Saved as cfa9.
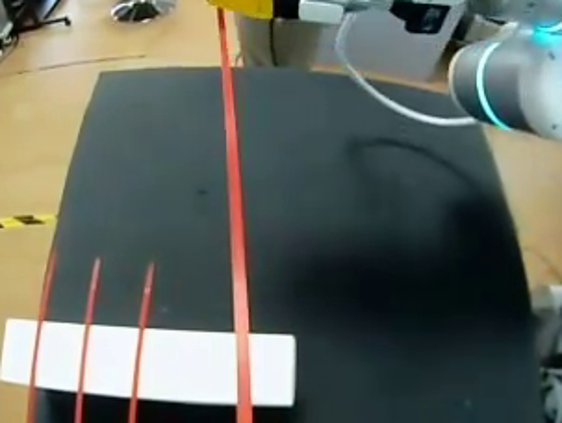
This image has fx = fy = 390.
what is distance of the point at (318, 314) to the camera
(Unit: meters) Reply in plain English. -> Seen from the camera, the point at (318, 314) lies at a depth of 0.455 metres.
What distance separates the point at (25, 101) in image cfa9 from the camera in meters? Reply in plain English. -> Relative to the camera, the point at (25, 101) in image cfa9 sits at a depth of 1.599 metres.
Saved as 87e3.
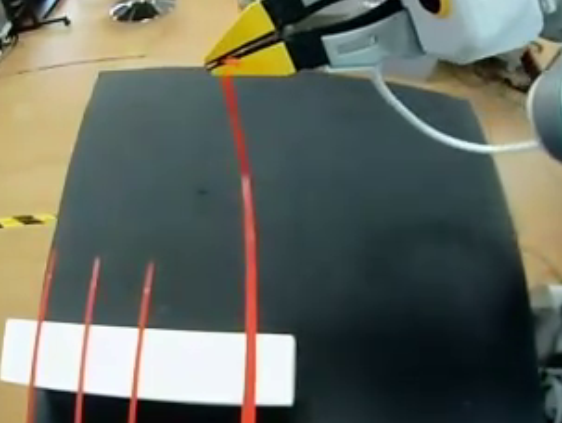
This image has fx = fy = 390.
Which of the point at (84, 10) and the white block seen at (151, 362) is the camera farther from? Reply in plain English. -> Between the point at (84, 10) and the white block seen at (151, 362), the more distant from the lens is the point at (84, 10).
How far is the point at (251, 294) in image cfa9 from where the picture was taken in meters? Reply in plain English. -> In camera coordinates, the point at (251, 294) in image cfa9 has a depth of 0.456 metres.
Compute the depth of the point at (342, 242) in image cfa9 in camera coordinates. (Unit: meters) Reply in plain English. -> Seen from the camera, the point at (342, 242) in image cfa9 lies at a depth of 0.507 metres.
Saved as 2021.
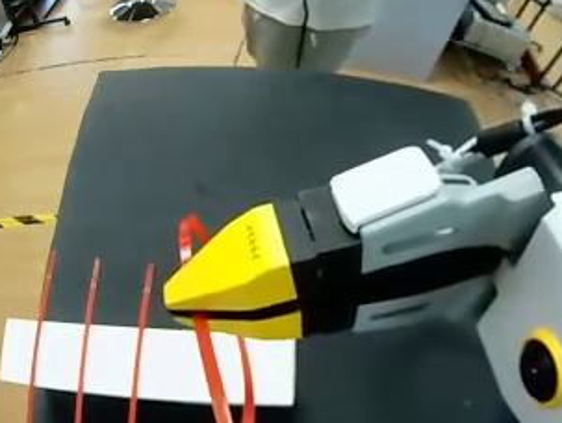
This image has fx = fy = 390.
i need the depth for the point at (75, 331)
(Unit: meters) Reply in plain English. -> From the viewpoint of this photo, the point at (75, 331) is 0.307 metres away.
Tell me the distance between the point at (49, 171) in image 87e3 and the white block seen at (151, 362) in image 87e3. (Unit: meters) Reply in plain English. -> The vector from the point at (49, 171) in image 87e3 to the white block seen at (151, 362) in image 87e3 has a length of 1.419 metres.
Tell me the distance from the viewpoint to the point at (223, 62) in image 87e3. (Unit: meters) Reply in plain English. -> Relative to the camera, the point at (223, 62) in image 87e3 sits at a depth of 0.221 metres.
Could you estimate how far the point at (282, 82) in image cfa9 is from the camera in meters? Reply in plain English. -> Along the camera's viewing axis, the point at (282, 82) in image cfa9 is 0.641 metres out.
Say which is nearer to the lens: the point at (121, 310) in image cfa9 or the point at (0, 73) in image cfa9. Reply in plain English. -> Of the point at (121, 310) in image cfa9 and the point at (0, 73) in image cfa9, the shallower in depth is the point at (121, 310) in image cfa9.
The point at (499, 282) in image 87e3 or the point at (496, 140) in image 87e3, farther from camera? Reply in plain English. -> Of the point at (499, 282) in image 87e3 and the point at (496, 140) in image 87e3, the one farther from the camera is the point at (496, 140) in image 87e3.
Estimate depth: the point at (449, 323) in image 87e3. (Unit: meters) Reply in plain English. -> The point at (449, 323) in image 87e3 sits 0.473 metres from the camera.
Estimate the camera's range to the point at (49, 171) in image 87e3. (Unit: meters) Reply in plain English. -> The point at (49, 171) in image 87e3 lies at roughly 1.411 metres from the camera.
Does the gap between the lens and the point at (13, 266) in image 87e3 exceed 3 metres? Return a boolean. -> False
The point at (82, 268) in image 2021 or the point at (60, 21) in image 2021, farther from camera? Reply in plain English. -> Checking the point at (82, 268) in image 2021 against the point at (60, 21) in image 2021, the farther from the camera turns out to be the point at (60, 21) in image 2021.
